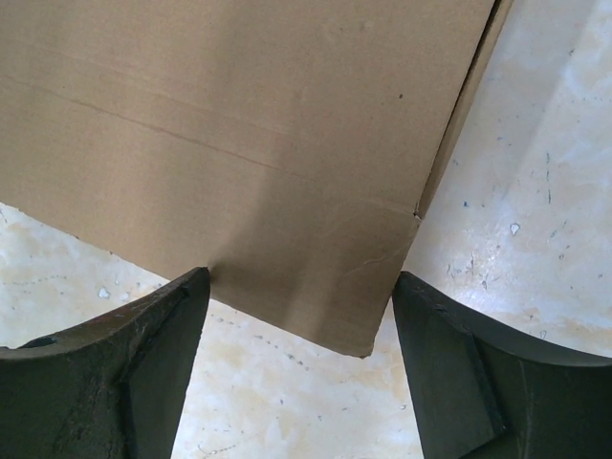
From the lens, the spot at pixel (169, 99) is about 15 cm away.
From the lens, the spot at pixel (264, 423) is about 23 cm away.
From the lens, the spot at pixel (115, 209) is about 16 cm away.
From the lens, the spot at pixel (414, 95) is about 13 cm away.
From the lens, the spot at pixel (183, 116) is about 15 cm away.
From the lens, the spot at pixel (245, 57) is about 14 cm away.
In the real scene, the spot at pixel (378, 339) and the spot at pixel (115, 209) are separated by 15 cm, point to point.
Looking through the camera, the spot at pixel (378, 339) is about 21 cm away.
